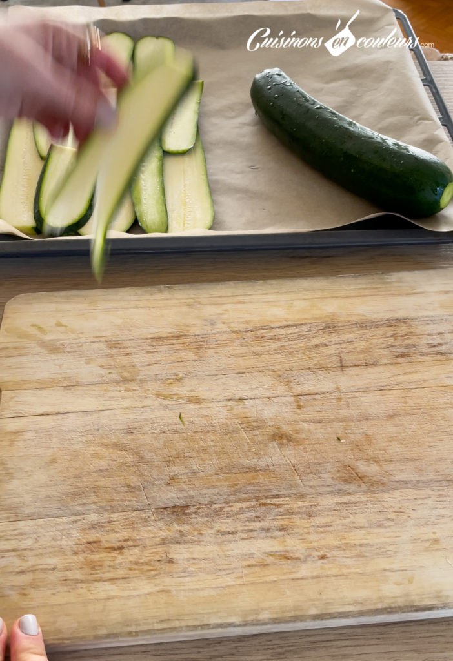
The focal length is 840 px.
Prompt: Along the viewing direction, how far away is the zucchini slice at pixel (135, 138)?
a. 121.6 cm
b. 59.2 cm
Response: b. 59.2 cm

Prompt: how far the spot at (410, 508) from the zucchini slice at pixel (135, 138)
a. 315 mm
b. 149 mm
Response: a. 315 mm

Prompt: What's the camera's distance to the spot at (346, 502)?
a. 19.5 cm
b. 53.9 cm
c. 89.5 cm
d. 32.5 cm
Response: b. 53.9 cm

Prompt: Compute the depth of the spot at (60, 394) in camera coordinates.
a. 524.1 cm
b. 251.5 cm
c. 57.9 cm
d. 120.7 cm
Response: c. 57.9 cm

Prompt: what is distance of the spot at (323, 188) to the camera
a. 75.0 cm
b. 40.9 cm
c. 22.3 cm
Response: a. 75.0 cm

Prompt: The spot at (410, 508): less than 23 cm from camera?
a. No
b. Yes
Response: a. No

